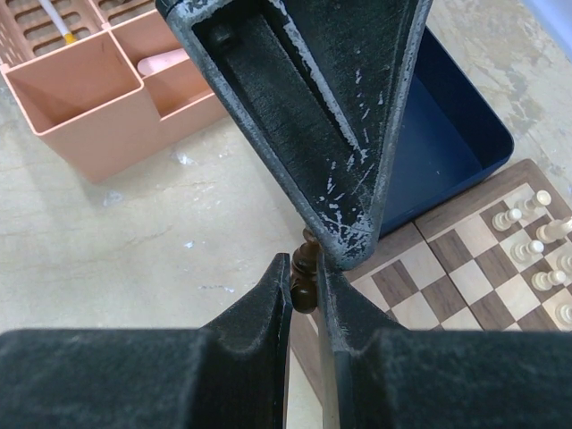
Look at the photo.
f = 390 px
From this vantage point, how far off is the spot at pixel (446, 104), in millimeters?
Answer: ~388 mm.
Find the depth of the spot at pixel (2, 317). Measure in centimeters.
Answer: ~32.7 cm.
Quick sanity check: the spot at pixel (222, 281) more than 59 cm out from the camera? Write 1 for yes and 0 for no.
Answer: 0
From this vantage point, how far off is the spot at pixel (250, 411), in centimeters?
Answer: ~5.6 cm.
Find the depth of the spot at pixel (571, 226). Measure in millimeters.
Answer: ~300 mm.
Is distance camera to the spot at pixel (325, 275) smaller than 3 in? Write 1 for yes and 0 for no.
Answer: 0
